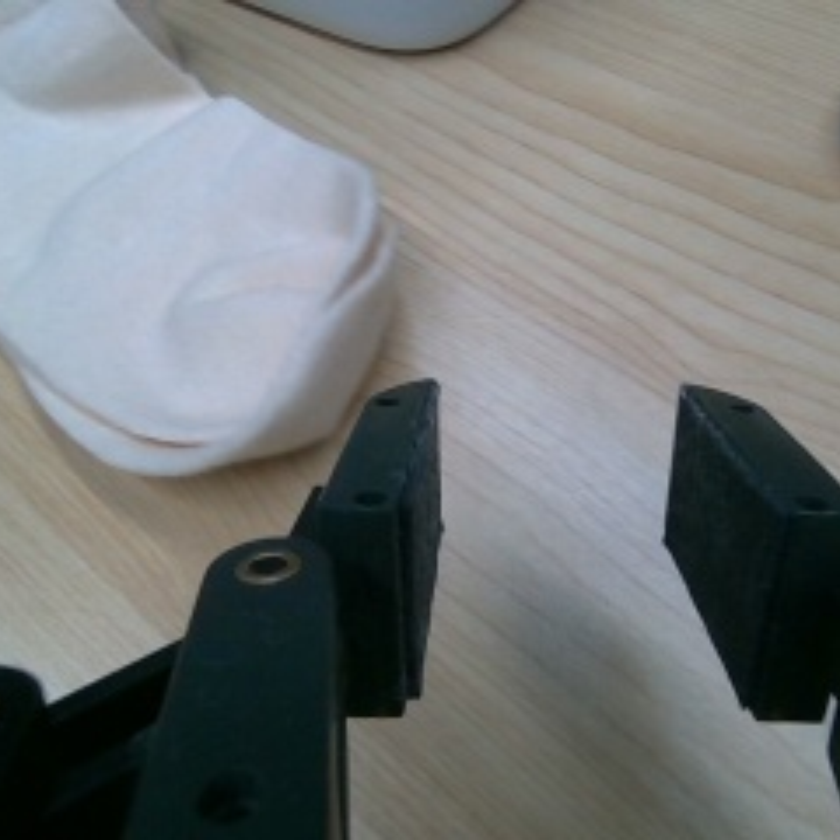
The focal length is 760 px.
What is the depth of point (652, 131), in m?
0.194
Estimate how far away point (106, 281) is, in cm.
16.2
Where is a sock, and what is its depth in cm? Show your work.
Position in the image: (131, 218)
Edges: (4, 347), (237, 99)
Apparent size = √((237 - 4)² + (347 - 99)²) = 340 px
Actual size ≈ 7.7 cm
Depth = focal length · actual size / apparent size = 760 · 7.7 / 340 = 17.2 cm
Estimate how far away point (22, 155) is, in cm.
18.4
